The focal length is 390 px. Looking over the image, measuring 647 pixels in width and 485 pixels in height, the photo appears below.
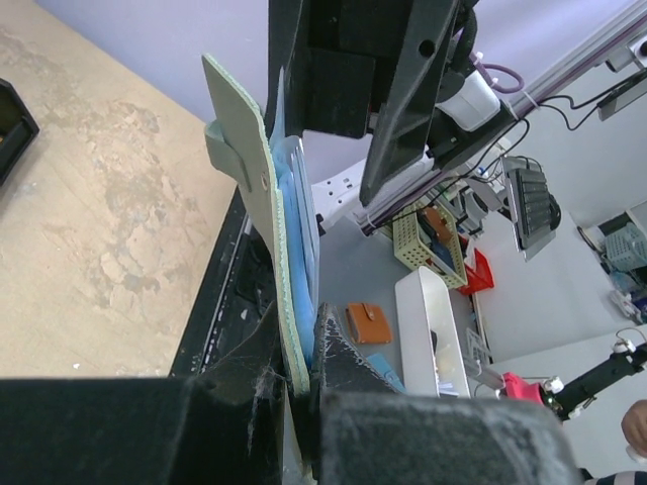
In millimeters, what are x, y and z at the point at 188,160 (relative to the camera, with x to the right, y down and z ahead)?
(-250, -153, 699)

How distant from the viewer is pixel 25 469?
0.028 meters

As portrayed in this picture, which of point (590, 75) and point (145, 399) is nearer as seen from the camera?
point (145, 399)

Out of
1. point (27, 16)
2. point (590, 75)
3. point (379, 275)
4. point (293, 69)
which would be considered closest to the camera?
point (293, 69)

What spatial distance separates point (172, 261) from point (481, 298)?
3107 millimetres

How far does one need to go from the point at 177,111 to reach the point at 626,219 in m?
3.161

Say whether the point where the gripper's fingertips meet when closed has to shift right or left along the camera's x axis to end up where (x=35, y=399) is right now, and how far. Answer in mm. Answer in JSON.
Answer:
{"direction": "left", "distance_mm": 16}

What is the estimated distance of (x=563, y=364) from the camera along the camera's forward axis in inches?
93.74

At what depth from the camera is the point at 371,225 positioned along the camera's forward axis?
97.1cm

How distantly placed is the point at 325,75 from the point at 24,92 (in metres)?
0.537

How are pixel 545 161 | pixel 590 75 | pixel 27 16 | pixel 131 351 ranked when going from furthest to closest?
pixel 545 161
pixel 590 75
pixel 27 16
pixel 131 351

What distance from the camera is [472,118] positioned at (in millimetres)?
503

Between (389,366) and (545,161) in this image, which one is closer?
(389,366)

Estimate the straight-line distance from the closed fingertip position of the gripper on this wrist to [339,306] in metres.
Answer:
0.614

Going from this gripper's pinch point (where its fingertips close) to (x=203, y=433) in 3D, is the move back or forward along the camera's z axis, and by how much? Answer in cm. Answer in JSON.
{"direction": "back", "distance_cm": 10.9}

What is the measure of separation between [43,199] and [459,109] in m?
0.525

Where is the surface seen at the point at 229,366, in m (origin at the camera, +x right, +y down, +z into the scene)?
(-0.021, 0.026, 0.085)

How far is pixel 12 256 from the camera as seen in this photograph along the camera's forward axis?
1.407 feet

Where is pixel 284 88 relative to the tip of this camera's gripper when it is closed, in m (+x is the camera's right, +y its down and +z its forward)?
(-0.013, -0.102, 0.044)

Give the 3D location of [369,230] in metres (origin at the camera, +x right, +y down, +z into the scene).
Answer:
(0.101, -0.037, 0.975)

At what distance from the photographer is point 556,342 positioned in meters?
2.569

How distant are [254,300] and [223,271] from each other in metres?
0.067

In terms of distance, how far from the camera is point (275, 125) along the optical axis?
18.3cm

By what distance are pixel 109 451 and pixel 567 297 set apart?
10.211 ft

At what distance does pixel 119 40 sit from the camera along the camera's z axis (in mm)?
720

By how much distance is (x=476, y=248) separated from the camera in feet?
11.492

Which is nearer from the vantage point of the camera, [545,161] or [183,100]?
[183,100]
